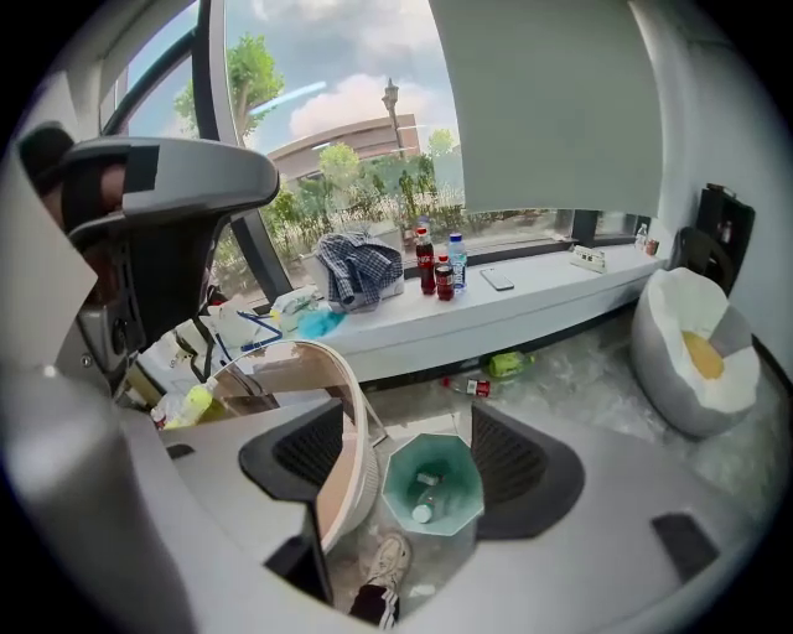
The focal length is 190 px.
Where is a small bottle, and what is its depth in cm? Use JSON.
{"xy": [425, 256], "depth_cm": 59.7}
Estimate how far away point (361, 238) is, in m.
0.575
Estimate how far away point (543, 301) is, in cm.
60.5
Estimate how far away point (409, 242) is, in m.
0.831
